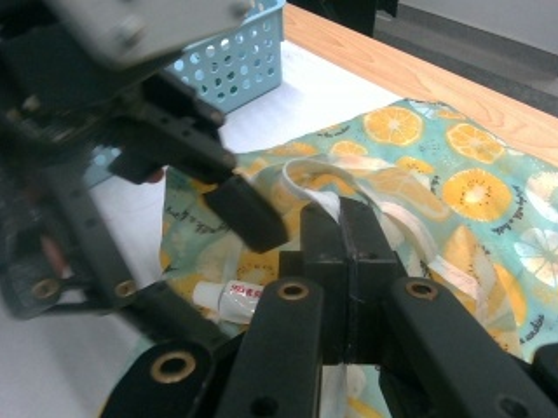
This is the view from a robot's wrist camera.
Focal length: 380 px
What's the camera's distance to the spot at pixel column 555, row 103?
127.2 centimeters

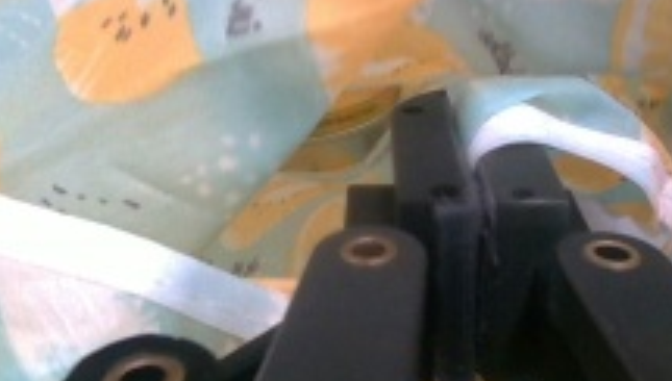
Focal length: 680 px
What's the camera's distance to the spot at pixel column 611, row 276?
7.1 centimeters

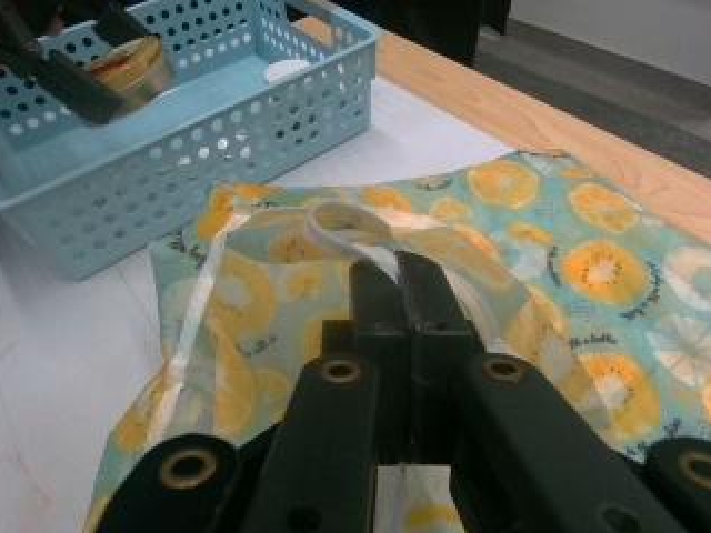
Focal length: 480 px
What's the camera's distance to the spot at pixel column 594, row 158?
40.9 centimeters

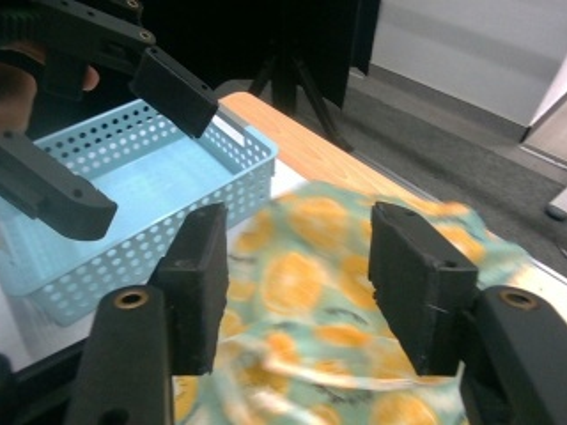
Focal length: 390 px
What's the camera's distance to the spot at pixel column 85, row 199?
11.8 centimeters

